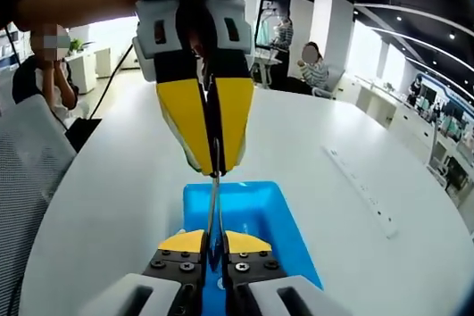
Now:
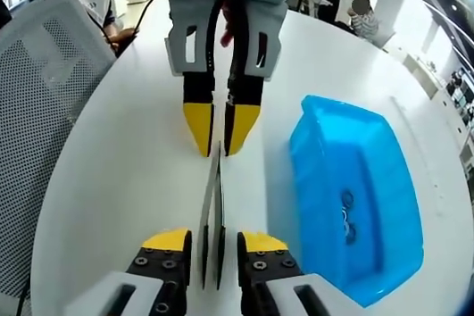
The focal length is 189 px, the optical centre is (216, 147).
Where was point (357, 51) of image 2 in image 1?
[290, 110]
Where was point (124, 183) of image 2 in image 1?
[78, 245]
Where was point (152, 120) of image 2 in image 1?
[96, 205]
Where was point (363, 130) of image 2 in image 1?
[256, 196]
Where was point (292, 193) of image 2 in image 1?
hidden
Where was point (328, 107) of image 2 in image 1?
[207, 188]
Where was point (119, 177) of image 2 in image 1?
[75, 241]
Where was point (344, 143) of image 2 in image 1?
[241, 209]
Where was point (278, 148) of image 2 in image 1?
[179, 222]
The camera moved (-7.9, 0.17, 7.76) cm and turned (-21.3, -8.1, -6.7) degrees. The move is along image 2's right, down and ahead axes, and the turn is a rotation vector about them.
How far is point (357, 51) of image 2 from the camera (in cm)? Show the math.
Same point in image 1: (290, 110)
Lens distortion: too large to triangulate
Depth ≈ 40.3 cm
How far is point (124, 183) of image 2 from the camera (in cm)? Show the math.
Same point in image 1: (78, 245)
Lens distortion: too large to triangulate
Depth ≈ 14.2 cm
